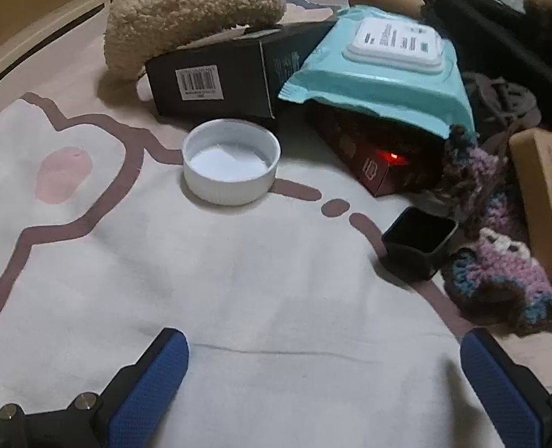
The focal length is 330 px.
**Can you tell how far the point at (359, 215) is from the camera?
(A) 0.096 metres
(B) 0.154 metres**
B

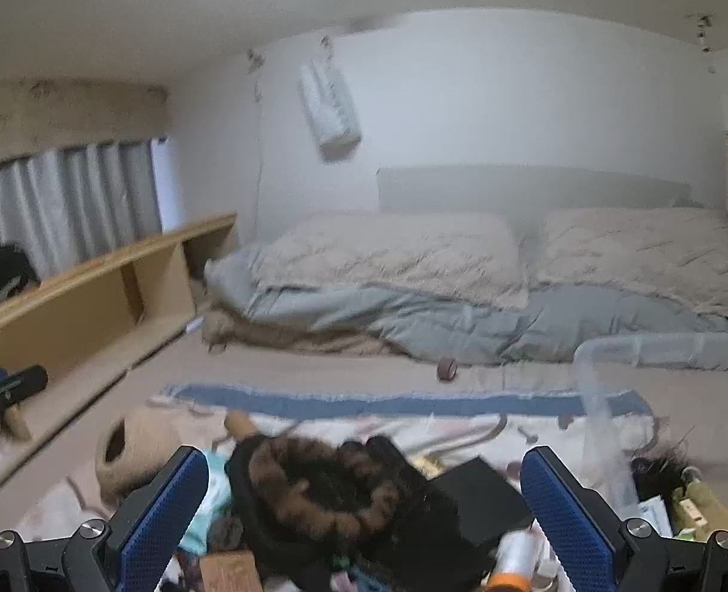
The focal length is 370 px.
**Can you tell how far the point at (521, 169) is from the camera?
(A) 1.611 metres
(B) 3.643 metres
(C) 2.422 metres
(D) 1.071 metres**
D

